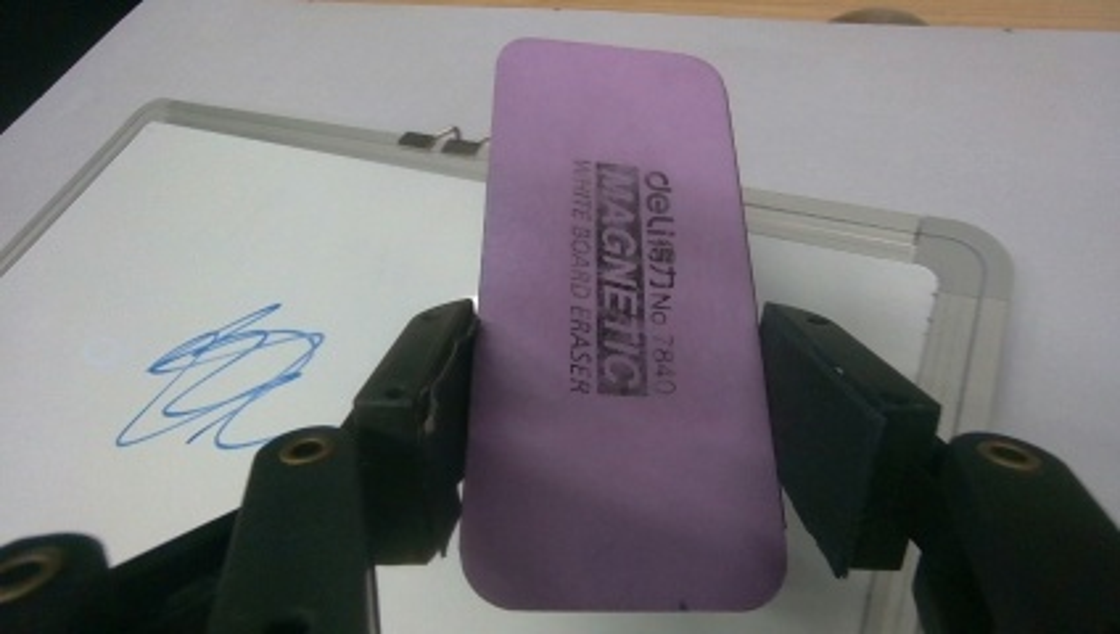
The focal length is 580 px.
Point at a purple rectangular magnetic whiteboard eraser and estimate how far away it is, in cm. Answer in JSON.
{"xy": [624, 497], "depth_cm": 8.4}
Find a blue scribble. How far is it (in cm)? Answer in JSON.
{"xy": [231, 352], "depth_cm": 23.2}
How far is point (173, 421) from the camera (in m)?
0.223
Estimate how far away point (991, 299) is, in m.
0.159
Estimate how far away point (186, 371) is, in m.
0.234
